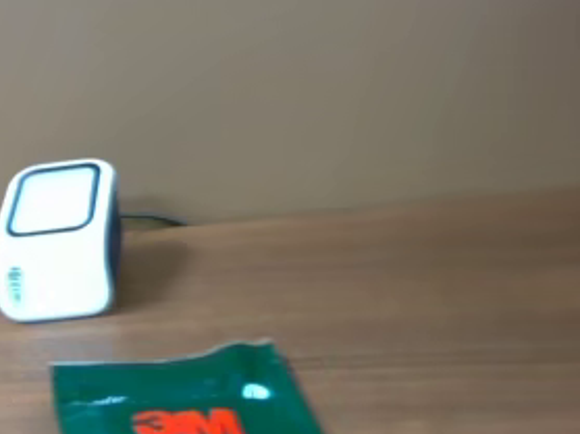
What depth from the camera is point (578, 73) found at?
1.947ft

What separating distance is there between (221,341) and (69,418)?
13.2cm

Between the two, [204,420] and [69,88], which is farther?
[69,88]

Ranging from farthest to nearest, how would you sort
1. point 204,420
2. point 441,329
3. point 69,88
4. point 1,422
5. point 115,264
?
point 69,88 > point 115,264 > point 441,329 > point 1,422 > point 204,420

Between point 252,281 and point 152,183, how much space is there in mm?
160

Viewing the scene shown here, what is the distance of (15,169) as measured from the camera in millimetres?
614

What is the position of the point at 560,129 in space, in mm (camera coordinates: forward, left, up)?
(614, -231, 74)

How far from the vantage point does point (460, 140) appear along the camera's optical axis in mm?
614

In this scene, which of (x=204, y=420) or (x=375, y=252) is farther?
(x=375, y=252)

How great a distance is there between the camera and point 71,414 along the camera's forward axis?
35.0 cm

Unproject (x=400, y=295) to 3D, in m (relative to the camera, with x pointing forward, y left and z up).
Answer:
(0.491, -0.077, -0.057)

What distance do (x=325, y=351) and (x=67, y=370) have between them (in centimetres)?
16.8

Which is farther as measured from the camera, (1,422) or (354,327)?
(354,327)

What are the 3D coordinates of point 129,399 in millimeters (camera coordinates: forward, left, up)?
(365, 89, -102)

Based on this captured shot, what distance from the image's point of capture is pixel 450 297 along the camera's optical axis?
0.483m

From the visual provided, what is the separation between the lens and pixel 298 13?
0.566 metres

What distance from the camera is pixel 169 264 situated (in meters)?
0.568

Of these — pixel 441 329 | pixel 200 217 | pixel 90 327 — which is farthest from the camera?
pixel 200 217

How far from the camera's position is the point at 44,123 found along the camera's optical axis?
597 mm

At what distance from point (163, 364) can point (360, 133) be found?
0.286 m

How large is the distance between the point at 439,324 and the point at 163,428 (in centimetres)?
20.3

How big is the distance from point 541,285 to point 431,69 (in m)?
0.207

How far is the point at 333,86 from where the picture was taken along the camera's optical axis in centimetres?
59.2
